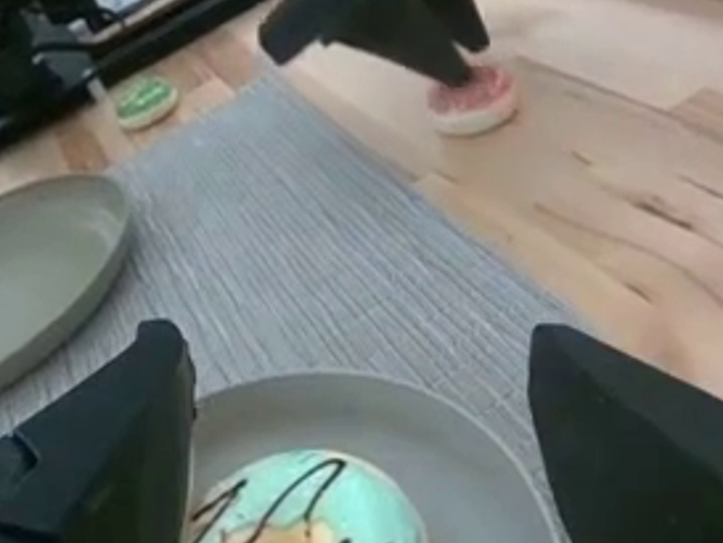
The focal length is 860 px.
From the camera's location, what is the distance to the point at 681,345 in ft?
0.98

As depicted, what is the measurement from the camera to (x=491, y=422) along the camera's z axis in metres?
0.30

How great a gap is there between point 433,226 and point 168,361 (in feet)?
1.01

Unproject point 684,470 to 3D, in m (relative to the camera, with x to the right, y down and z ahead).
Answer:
(0.027, 0.017, 0.077)

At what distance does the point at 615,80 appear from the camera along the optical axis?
437mm

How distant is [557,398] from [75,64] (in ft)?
2.26

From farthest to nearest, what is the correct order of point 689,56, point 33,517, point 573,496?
point 689,56, point 573,496, point 33,517

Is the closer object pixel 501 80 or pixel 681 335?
pixel 681 335

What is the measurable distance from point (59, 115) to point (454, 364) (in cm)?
49.5

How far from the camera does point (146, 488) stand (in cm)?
8.2

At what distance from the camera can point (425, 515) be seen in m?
0.28

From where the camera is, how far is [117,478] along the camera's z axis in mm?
72

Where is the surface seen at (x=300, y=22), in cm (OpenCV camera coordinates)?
(-2.8, -11.2, 37.8)

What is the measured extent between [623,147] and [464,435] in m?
0.18

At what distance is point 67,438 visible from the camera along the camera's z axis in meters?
0.07

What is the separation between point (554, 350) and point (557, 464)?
0.01 meters

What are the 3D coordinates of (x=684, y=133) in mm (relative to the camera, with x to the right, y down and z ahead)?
(139, -61, 384)

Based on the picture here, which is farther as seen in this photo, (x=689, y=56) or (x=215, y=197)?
(x=215, y=197)

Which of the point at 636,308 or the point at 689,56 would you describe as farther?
the point at 689,56

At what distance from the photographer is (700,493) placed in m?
0.07

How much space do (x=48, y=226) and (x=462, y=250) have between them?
269 mm

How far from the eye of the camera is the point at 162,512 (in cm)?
8.9

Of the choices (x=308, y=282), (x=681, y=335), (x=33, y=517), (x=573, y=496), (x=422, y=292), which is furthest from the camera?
(x=308, y=282)
